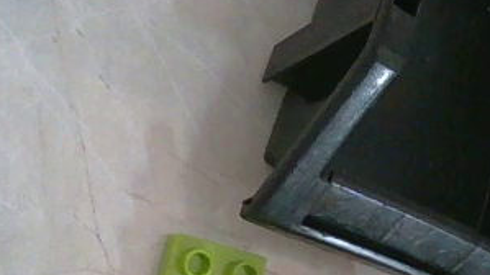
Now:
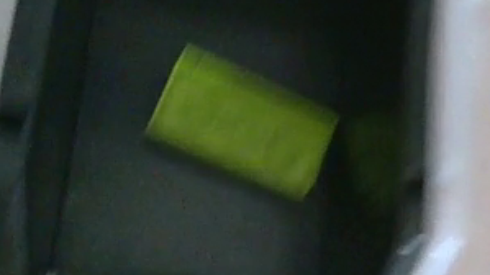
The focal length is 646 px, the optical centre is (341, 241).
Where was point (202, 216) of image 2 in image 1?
[400, 149]
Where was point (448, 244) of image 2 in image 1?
out of view
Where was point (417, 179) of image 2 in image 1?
out of view
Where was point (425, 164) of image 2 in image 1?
out of view
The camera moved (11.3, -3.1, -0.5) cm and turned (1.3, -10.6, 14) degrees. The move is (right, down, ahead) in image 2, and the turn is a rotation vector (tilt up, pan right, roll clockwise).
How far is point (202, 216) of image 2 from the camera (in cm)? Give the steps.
Match in image 1: (400, 149)
Lens distortion: small
Without the rotation = (400, 149) rotated by (-1.3, 10.6, -14) degrees = (499, 134)
Shift in x = 499 − 202 = 297 px
Pixels from centre = 499 − 341 = 158 px
Depth = (focal length × move right − pixels from centre × move ahead) ÷ shift = (646 × 11.3 − 158 × (-0.5)) ÷ 297 = (7299.8 − (-79)) ÷ 297 = 7378.8 ÷ 297 = 24.8 cm
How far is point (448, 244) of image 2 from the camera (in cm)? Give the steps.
Match in image 1: out of view, so can't triangulate
Estimated depth ≈ 19.5 cm
